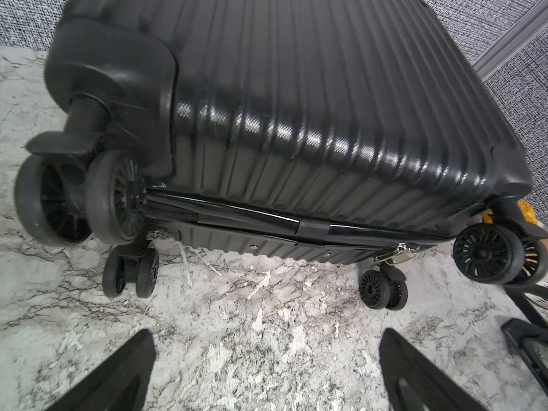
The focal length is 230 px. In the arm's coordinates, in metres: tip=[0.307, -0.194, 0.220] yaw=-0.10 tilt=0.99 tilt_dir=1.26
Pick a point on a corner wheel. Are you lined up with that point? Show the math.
Corner wheel: pixel (489, 251)
Going straight down, the gripper lands at: (208, 340)
Gap right in the image ≈ 0.216 m
Gap up in the image ≈ 0.064 m
Image right, in the arm's axes = (cos(yaw), sin(yaw)) = (cos(-0.10), sin(-0.10)) = (0.995, -0.100)
Image up, in the arm's axes = (-sin(yaw), cos(yaw)) = (0.100, 0.995)
Move = gap right * image right + gap up * image up = 0.216 * (0.995, -0.100) + 0.064 * (0.100, 0.995) = (0.221, 0.042) m
Target = tip + move = (0.307, -0.194) + (0.221, 0.042) = (0.528, -0.152) m
Distance to move = sqrt(0.221^2 + 0.042^2) = 0.225 m
Lined up (within 0.02 m)? 0.225 >= 0.02, so no
